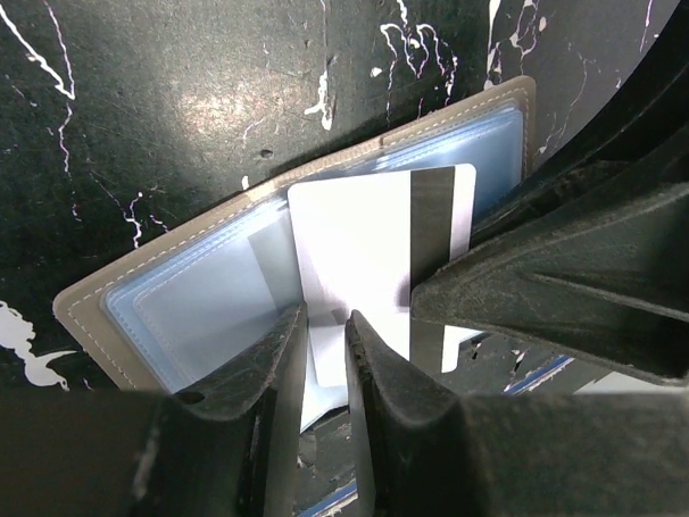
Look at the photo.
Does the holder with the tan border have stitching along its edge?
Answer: Yes, a line of stitching runs along its tan border.
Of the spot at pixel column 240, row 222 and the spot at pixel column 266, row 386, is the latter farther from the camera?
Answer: nope
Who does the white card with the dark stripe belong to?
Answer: I can't tell from the photo who owns the card.
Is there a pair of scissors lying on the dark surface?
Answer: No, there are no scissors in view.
